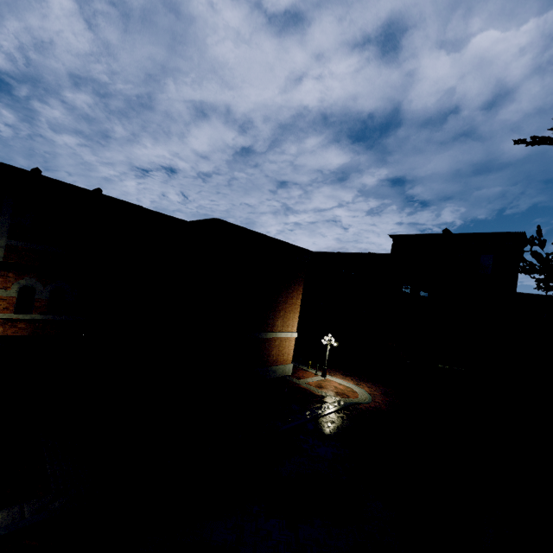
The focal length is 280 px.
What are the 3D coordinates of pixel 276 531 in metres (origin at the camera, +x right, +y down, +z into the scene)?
(-0.01, 7.39, 8.00)

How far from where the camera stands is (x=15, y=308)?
10.9m

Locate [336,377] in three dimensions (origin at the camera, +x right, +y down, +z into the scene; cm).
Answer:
(537, 900, 2472)

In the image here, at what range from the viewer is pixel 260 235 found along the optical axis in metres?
19.1

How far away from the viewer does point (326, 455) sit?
12.2 meters

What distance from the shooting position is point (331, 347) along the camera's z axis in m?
34.0

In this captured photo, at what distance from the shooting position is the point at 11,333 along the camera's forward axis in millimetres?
10773

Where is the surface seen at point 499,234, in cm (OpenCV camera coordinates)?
(2020, -379, 2500)

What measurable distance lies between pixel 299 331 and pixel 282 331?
68.3 ft

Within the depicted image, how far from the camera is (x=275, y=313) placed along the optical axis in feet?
69.5

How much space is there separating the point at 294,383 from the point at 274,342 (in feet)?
11.0

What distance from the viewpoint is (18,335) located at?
1087 cm

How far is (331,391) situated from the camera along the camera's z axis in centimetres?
2025

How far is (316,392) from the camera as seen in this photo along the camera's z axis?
64.4 feet
